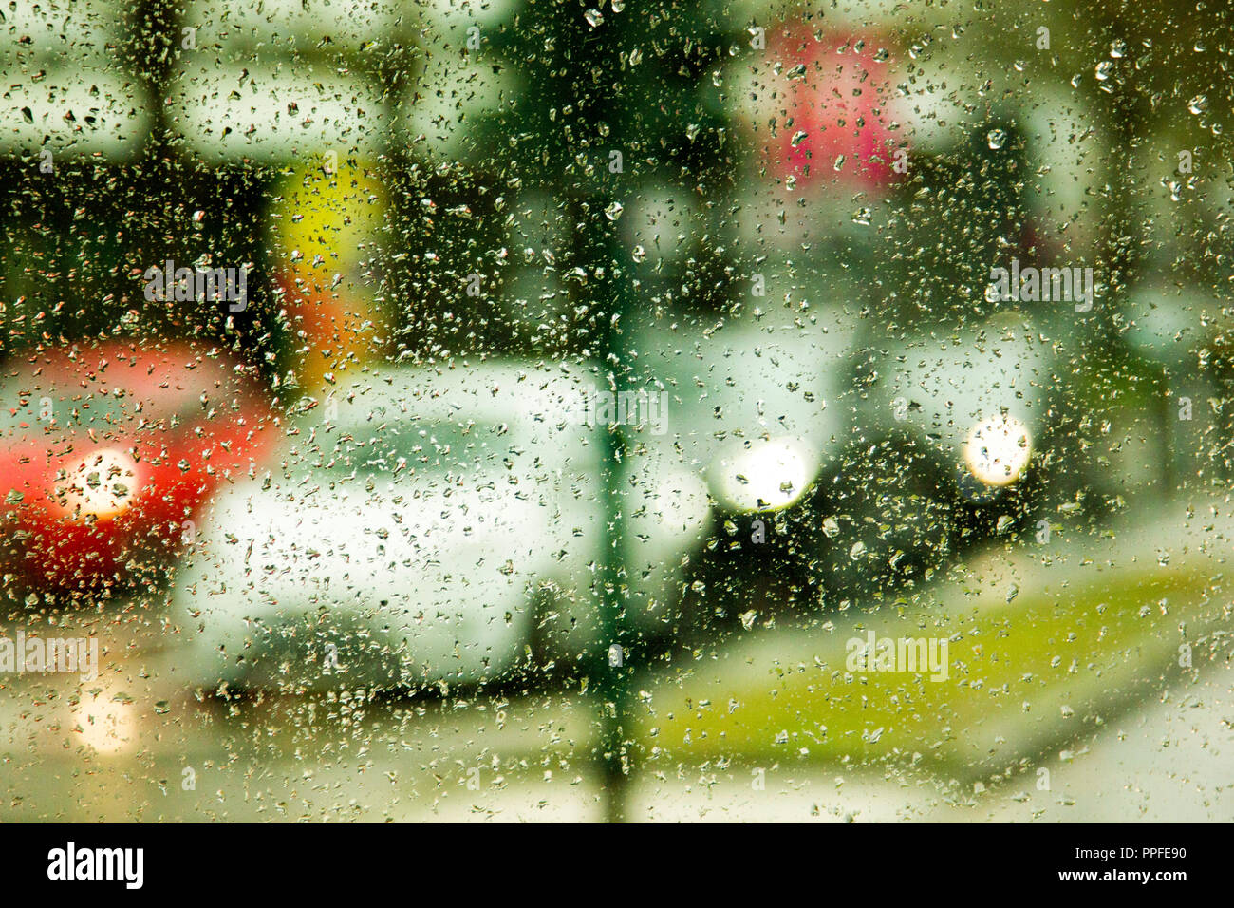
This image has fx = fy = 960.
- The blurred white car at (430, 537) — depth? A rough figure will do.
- 4.7 metres
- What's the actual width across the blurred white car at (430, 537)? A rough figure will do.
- 1.6 metres
